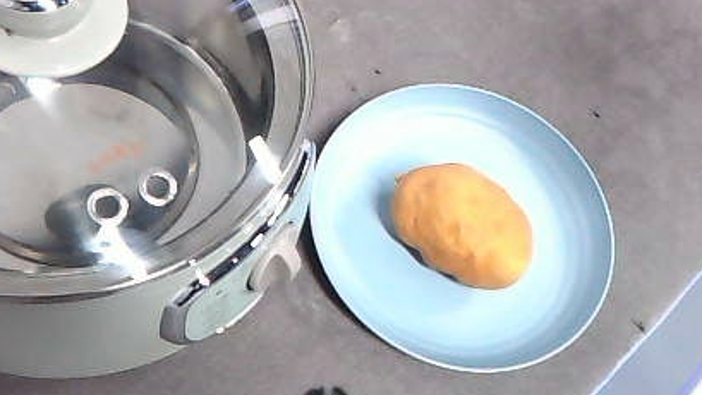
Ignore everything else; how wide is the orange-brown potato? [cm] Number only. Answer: 6.5
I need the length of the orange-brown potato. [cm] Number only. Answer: 9.3
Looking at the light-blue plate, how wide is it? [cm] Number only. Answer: 19.7
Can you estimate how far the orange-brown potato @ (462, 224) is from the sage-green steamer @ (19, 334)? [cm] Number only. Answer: 25.0
